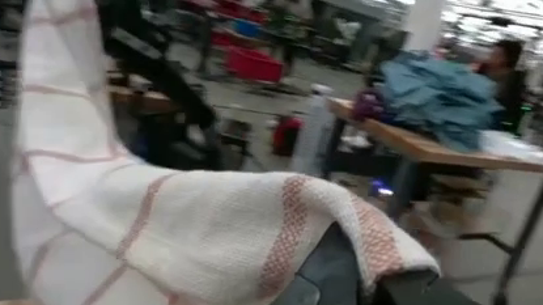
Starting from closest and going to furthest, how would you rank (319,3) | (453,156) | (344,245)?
(344,245)
(453,156)
(319,3)

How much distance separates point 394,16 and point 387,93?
155.50 inches

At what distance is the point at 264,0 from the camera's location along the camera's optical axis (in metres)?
5.936

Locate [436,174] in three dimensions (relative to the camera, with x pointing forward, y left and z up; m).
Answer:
(2.568, -1.044, -0.139)

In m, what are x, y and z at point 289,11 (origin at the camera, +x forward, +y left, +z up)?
(5.854, -0.271, 1.938)

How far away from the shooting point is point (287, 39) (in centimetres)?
590.4

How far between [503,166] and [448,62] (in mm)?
559

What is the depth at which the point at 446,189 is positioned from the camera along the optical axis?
256.9 centimetres

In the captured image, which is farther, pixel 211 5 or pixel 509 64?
pixel 211 5

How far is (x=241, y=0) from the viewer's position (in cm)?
601.3

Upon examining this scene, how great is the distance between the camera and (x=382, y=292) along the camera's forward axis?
7.3 cm

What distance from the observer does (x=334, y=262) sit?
0.076 metres

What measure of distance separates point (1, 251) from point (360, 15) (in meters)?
4.853

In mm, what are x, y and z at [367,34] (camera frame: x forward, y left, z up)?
(5570, -1286, 1569)

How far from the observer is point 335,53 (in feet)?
18.836

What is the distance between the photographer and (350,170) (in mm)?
2363

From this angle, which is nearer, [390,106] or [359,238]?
[359,238]

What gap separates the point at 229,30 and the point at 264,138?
2.383m

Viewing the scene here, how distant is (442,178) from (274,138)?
74.48 inches

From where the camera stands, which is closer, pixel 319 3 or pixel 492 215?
pixel 492 215

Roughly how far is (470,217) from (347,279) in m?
2.856

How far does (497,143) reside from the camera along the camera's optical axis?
6.975 ft

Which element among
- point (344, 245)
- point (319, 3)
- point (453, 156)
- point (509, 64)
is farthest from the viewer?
point (319, 3)
